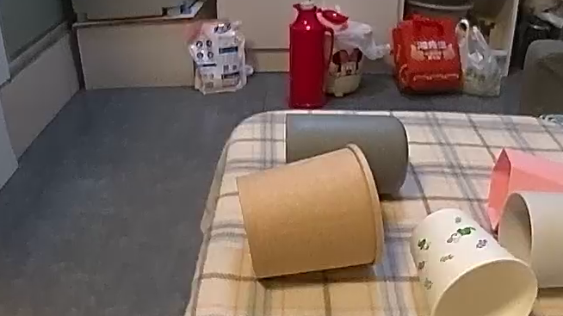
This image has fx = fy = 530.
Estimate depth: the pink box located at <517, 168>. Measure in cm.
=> Roughly 39.9 centimeters.
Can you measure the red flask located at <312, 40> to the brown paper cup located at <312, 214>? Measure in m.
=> About 1.408 meters.
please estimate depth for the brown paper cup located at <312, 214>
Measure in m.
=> Approximately 0.342 meters.
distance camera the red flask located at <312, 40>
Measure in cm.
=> Looks like 165.7 centimeters.
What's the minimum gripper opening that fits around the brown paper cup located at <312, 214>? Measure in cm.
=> 8.9 centimeters, roughly.
